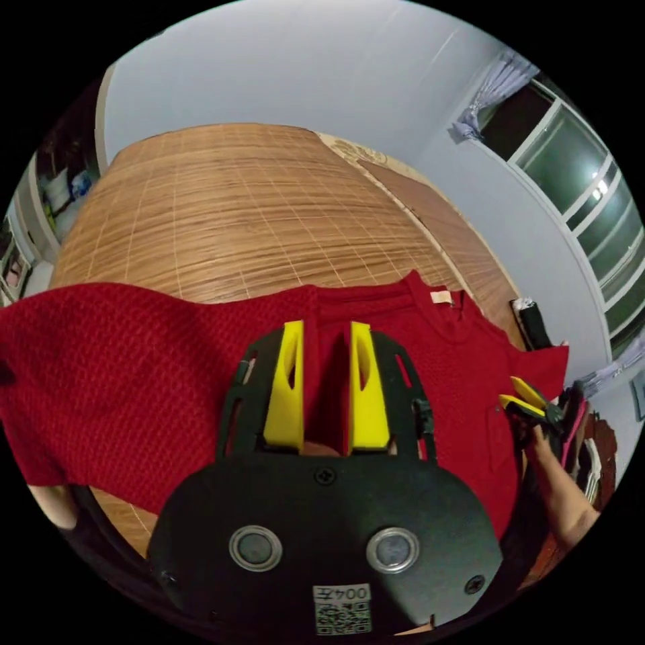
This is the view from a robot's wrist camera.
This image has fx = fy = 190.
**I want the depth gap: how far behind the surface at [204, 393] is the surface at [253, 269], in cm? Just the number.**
9.1

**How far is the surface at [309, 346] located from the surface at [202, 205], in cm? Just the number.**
28.2

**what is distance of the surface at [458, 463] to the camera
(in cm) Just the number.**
19.3

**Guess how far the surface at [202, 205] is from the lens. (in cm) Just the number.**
22.2

